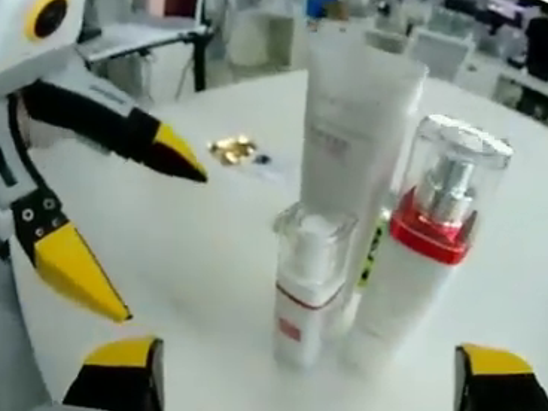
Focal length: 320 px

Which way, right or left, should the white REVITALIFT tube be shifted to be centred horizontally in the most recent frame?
left

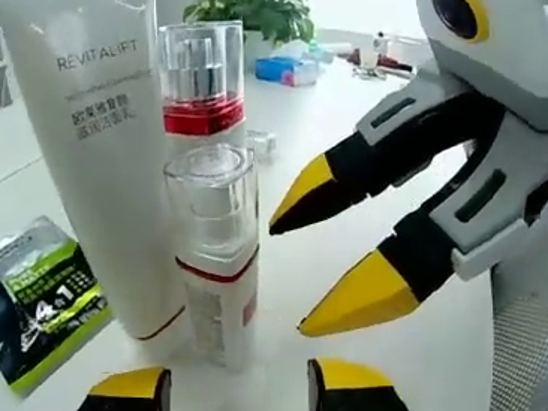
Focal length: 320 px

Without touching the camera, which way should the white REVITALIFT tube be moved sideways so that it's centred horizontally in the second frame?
right

